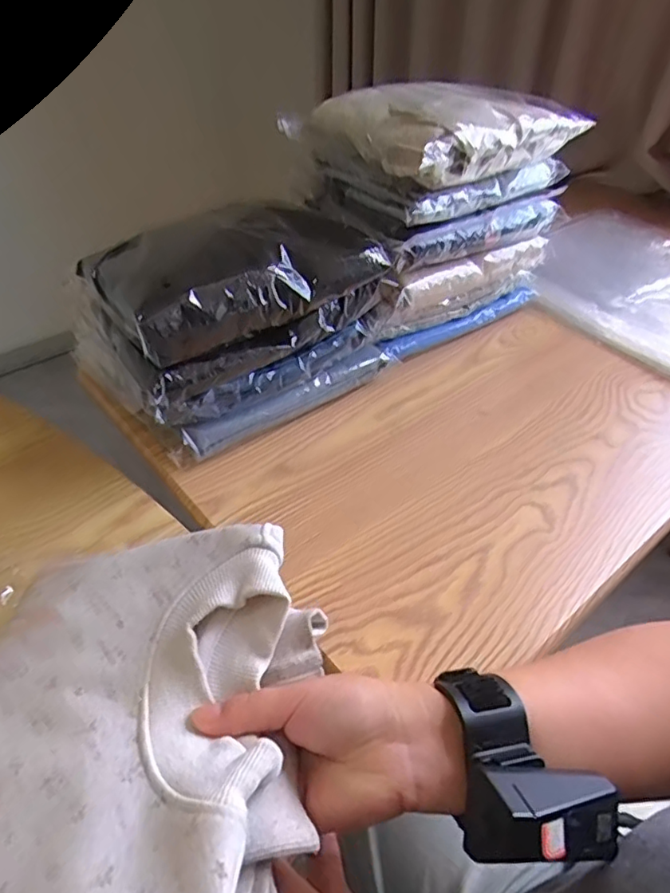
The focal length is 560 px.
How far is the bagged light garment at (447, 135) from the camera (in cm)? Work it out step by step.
Edge pixels: (299, 127), (592, 127)
Actual size ≈ 32.1 cm
Size in the image = 592 - 299 = 293 px
Depth = focal length × actual size / size in the image = 560 × 32.1 / 293 = 61.4 cm
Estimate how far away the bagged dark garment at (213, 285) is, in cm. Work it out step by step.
Edge pixels: (111, 317), (352, 227)
Actual size ≈ 25.4 cm
Size in the image = √((352 - 111)² + (317 - 227)²) = 257 px
Depth = focal length × actual size / size in the image = 560 × 25.4 / 257 = 55.3 cm
